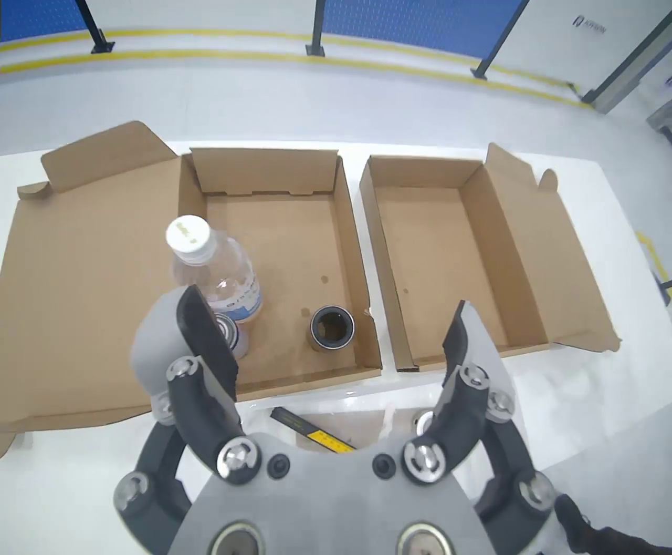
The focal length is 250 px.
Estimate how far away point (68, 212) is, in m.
0.320
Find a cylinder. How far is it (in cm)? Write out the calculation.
Pixel: (332, 324)
Edges: (308, 328), (354, 328)
Span in pixels = 354 − 308 = 46 px
True span ≈ 5.3 cm
Distance from the camera = focal length × true span / span in pixels = 250 × 5.3 / 46 = 28.8 cm
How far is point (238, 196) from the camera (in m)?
0.391
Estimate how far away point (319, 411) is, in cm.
32.1
